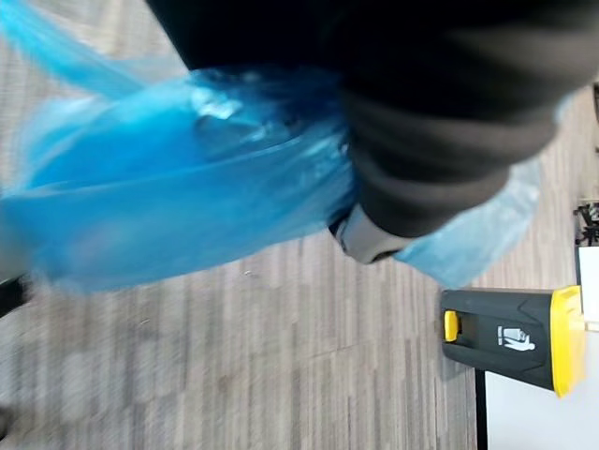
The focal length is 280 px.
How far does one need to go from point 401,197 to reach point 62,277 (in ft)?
0.426

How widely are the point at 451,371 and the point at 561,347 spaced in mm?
525

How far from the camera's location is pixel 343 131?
0.274 ft

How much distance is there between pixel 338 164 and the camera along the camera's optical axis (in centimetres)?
8.7

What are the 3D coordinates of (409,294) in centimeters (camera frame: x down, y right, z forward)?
(25.3, 40.8, 114.8)

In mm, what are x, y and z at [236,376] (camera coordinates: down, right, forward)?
(338, -169, 667)

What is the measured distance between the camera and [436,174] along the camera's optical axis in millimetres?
62

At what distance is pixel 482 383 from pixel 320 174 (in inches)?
67.43

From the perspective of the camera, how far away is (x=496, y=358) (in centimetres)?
105.0

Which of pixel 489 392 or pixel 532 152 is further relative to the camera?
pixel 489 392

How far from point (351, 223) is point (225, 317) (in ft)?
2.065

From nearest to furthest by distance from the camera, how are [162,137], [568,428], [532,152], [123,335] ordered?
[532,152], [162,137], [123,335], [568,428]

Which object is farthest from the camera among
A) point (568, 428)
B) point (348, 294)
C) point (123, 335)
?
point (568, 428)

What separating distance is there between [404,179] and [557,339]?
121.0 centimetres

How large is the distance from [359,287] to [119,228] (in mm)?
920

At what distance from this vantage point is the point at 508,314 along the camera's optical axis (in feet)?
3.378

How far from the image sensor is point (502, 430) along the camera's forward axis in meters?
1.300

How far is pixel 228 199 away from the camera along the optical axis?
9.3cm

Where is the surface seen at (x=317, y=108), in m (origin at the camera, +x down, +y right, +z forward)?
(-0.036, 0.003, 0.083)

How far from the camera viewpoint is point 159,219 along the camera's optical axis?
0.095m

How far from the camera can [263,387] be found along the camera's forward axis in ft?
2.345

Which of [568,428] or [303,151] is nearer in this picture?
[303,151]
